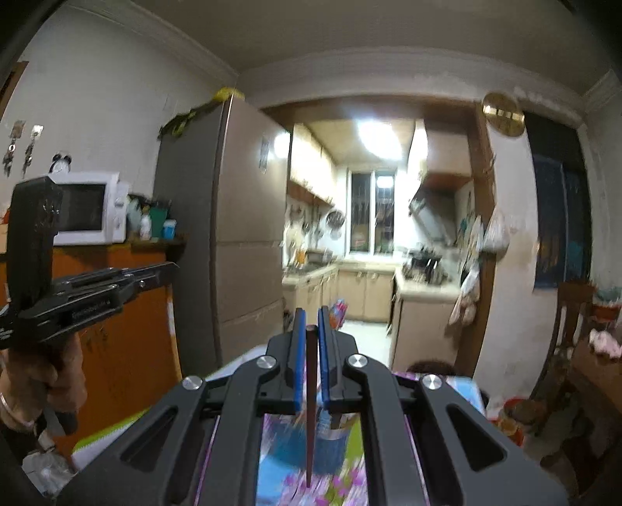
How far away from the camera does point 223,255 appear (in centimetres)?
97.1

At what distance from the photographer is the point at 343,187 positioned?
3.619 metres

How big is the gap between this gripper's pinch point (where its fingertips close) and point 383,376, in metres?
0.065

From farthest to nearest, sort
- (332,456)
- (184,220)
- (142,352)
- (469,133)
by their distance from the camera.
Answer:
(469,133), (184,220), (142,352), (332,456)

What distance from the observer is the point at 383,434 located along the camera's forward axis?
4.6 cm

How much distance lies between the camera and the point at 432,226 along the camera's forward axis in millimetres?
2349

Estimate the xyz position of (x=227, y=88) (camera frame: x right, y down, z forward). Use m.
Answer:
(-0.429, -0.849, 0.923)

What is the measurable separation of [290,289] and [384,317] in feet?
5.715

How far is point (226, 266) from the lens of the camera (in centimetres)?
99.0

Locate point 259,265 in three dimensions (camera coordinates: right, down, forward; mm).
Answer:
(-277, 42, 1221)

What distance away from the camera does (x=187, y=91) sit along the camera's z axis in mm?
1205

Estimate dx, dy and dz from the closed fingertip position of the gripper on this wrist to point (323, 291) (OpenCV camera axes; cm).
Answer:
(11.6, 33.7, 246.4)

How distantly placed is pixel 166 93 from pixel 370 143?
7.707 ft

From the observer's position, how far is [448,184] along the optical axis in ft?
5.713

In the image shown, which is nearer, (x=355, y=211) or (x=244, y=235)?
(x=244, y=235)

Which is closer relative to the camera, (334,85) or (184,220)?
(184,220)

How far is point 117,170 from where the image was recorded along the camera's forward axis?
35.17 inches

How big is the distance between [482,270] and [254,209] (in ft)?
4.599

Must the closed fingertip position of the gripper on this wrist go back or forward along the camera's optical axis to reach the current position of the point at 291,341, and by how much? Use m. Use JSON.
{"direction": "back", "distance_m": 0.037}

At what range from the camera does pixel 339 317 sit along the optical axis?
284.6cm

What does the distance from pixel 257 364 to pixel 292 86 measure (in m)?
1.939

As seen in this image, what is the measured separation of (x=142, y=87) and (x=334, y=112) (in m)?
1.355

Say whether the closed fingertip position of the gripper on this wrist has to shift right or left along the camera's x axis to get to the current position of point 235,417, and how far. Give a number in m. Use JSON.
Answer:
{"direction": "left", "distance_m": 0.022}

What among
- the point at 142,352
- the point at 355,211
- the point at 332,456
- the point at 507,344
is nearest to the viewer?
the point at 332,456

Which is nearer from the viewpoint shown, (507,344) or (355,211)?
(507,344)

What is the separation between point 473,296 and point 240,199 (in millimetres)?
1454

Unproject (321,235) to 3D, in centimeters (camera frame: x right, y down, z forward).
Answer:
(13.1, -33.9, 370.8)
